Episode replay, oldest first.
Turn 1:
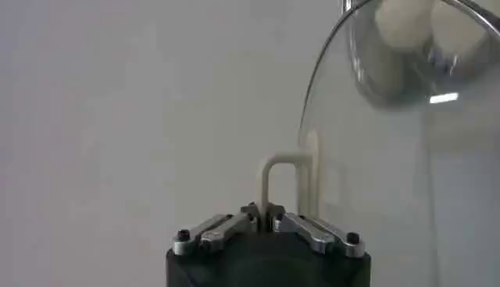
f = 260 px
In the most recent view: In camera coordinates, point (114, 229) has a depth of 575 mm.
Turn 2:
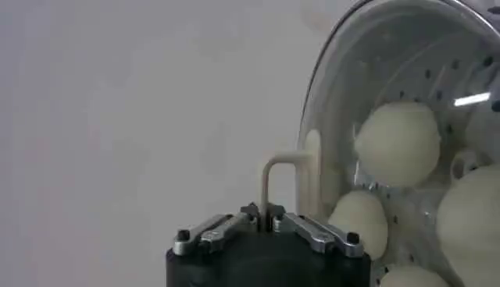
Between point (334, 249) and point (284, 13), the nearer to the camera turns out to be point (334, 249).
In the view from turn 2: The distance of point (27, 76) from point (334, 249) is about 629 mm.
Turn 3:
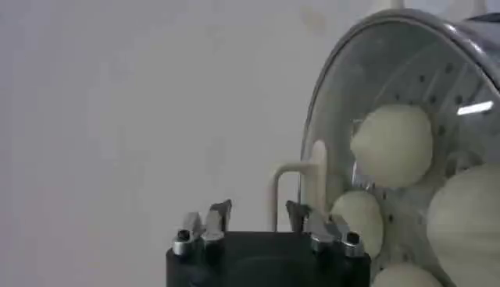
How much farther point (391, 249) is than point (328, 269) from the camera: 141 mm.
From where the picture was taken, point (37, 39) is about 506 mm away.
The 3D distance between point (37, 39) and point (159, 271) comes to 529 mm.
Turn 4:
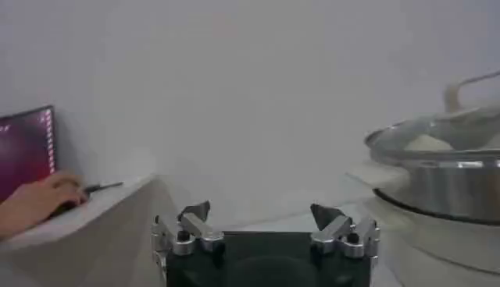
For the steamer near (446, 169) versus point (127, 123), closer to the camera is the steamer near (446, 169).
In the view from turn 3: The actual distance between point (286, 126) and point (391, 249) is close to 335 mm.
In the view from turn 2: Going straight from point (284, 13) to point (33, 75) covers 513 mm.
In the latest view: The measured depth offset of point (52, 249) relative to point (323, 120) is 111 mm.
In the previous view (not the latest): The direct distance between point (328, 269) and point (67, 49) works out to 611 mm.
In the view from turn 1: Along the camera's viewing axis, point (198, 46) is 559 mm out.
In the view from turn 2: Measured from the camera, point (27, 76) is 498 mm away.
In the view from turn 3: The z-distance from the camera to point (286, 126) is 553 mm.
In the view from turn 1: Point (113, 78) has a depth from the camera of 567 mm.
